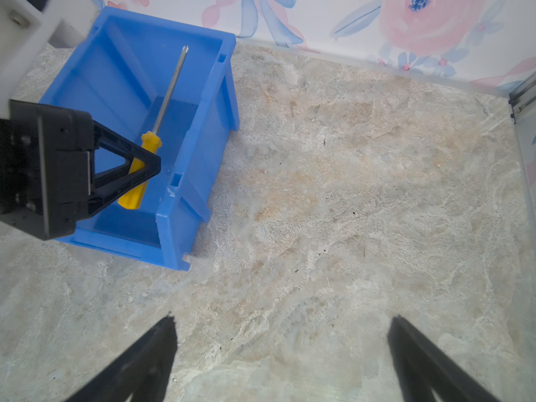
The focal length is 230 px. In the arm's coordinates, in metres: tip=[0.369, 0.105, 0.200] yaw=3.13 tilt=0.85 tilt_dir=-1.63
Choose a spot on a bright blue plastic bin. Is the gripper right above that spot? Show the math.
Bright blue plastic bin: at (111, 81)
Where the gripper would land: (273, 306)
Gap right in the picture ~ -0.199 m
Gap up in the picture ~ 0.236 m
Picture right, in the arm's axes = (cos(yaw), sin(yaw)) = (cos(3.13), sin(3.13)) = (-1.000, 0.012)
Picture up, in the arm's axes = (-sin(yaw), cos(yaw)) = (-0.012, -1.000)
Move = gap right * picture right + gap up * picture up = -0.199 * (-1.000, 0.012) + 0.236 * (-0.012, -1.000) = (0.196, -0.238) m
New position = tip + move = (0.369, 0.105) + (0.196, -0.238) = (0.565, -0.133) m
Length of the move = sqrt(0.196**2 + (-0.238)**2) = 0.308 m
Lined up (within 0.02 m)? 0.308 >= 0.02, so no
